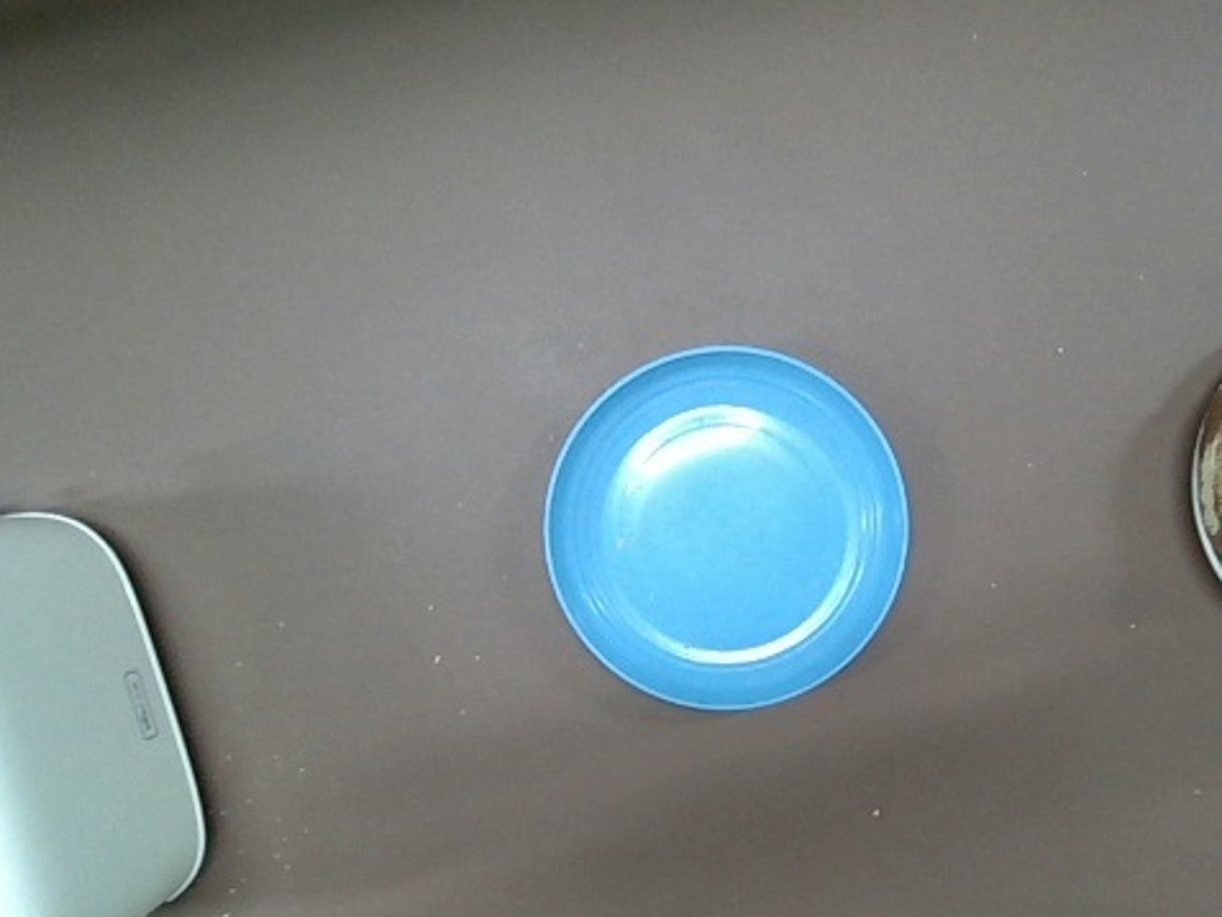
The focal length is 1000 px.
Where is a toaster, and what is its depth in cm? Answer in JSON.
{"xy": [32, 820], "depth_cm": 42.4}
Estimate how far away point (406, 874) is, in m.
0.579
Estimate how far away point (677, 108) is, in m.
0.542
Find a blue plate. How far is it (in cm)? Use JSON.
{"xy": [726, 495], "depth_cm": 55.3}
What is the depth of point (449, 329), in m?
0.550
